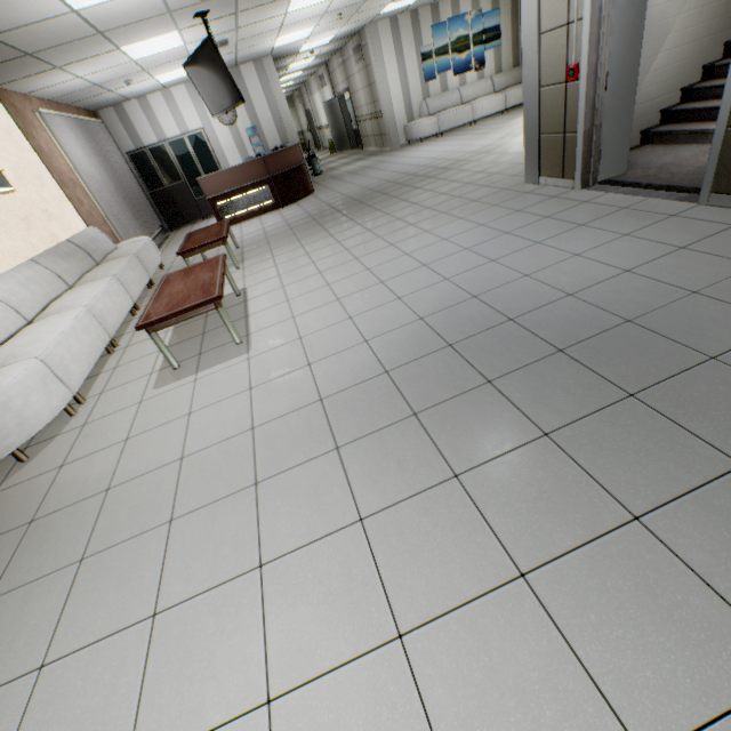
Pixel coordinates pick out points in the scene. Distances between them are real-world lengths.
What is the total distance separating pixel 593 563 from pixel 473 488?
51cm

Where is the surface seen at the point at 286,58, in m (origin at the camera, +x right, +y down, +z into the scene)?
(-2.50, -9.66, 11.52)

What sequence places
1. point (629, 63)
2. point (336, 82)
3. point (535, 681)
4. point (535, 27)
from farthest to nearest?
1. point (336, 82)
2. point (535, 27)
3. point (629, 63)
4. point (535, 681)

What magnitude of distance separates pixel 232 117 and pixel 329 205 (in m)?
5.61

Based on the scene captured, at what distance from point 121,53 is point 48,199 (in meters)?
2.77

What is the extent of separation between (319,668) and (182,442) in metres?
1.79

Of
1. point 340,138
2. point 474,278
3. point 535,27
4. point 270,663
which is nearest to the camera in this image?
point 270,663

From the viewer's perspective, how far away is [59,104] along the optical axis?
787 cm

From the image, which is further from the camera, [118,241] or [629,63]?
[118,241]

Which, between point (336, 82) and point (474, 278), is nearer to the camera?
point (474, 278)

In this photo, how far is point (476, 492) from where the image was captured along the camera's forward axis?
65.9 inches

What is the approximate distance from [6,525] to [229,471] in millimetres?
1577

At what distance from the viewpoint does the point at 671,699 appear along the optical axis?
102 centimetres

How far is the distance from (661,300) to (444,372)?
1.49 m

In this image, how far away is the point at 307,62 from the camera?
1359cm

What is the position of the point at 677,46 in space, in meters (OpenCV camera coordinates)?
(4.07, -4.16, 4.76)

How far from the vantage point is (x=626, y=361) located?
206 cm

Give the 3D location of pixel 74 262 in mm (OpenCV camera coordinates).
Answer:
(-4309, -1532, 5418)

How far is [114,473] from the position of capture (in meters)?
2.52

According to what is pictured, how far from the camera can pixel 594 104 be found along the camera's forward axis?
13.1 feet

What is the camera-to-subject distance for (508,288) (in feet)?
10.0

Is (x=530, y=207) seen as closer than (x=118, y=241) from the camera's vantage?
Yes

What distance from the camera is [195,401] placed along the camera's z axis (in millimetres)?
2980
